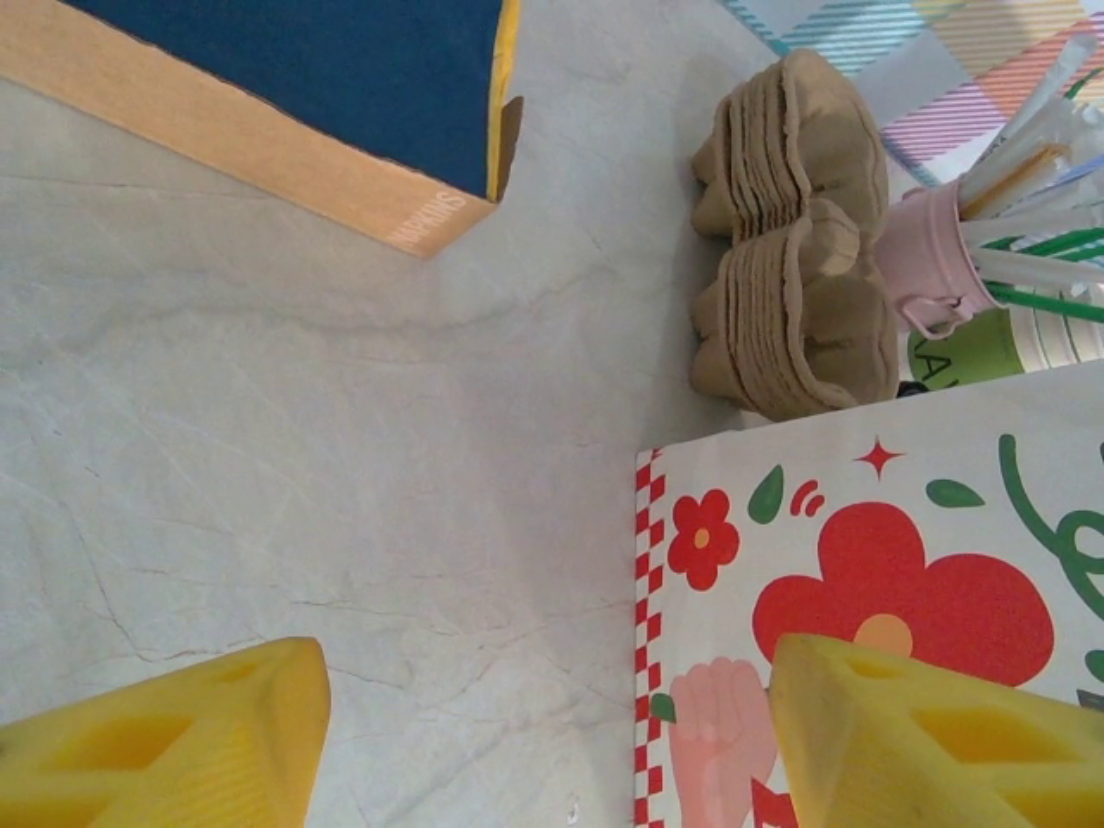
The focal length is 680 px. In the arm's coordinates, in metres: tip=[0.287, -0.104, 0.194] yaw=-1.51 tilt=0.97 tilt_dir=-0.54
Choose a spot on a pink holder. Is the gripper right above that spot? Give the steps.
Pink holder: pixel (937, 292)
Where the gripper would land: (207, 643)
Error right in the image: about 0.390 m
Error up in the image: about 0.209 m
Image right, in the arm's axes = (cos(yaw), sin(yaw)) = (cos(-1.51), sin(-1.51)) = (0.061, -0.998)
Image up, in the arm's axes = (-sin(yaw), cos(yaw)) = (0.998, 0.061)
Move = error right * image right + error up * image up = 0.390 * (0.061, -0.998) + 0.209 * (0.998, 0.061) = (0.232, -0.376) m
Target = tip + move = (0.287, -0.104) + (0.232, -0.376) = (0.519, -0.480) m
Length of the move = sqrt(0.232^2 + (-0.376)^2) = 0.442 m
Lined up (within 0.02 m)? 0.442 >= 0.02, so no
